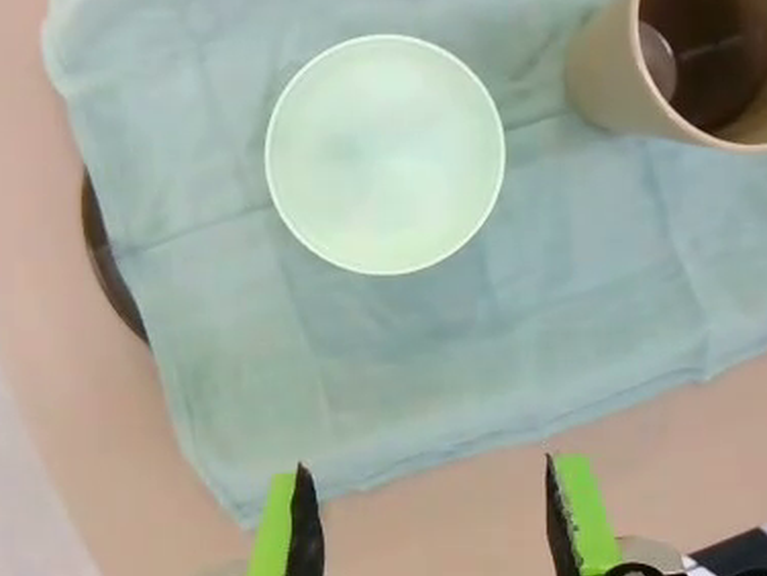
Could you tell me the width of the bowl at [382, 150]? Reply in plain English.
About 11.6cm, judging by the image.

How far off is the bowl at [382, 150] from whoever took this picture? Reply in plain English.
It's about 39.1cm away.

